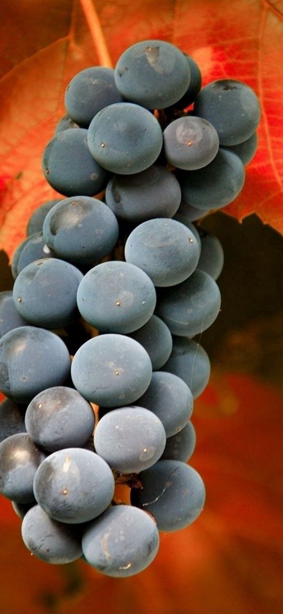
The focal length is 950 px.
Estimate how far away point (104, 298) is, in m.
0.192
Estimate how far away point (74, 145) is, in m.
0.212
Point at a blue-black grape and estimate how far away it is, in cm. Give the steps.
Position in the image: (74, 485)
Edges: (33, 486), (114, 484)
Size in pixels = sqrt((114 - 33)^2 + (486 - 484)^2) = 81 px
Physical size: about 1.5 cm
Distance from the camera = focal length * physical size / size in pixels = 950 * 1.5 / 81 = 17.6 cm
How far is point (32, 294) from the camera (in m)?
0.199
